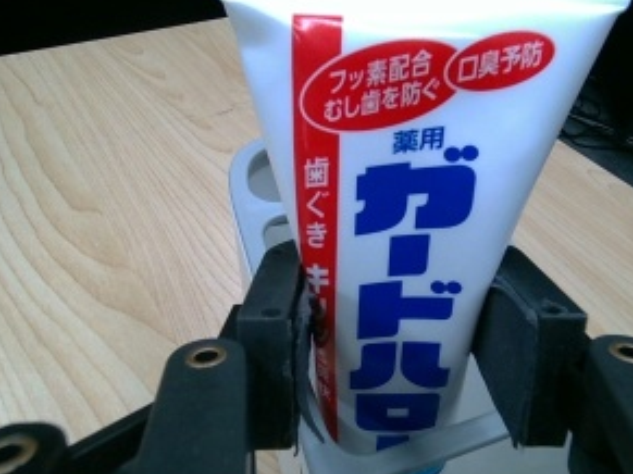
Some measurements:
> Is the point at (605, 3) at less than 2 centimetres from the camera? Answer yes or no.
no
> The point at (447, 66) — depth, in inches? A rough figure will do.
The camera is 2 inches from the point at (447, 66).
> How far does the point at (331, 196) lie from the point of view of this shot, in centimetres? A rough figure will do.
7 centimetres.
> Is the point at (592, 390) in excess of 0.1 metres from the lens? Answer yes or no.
no
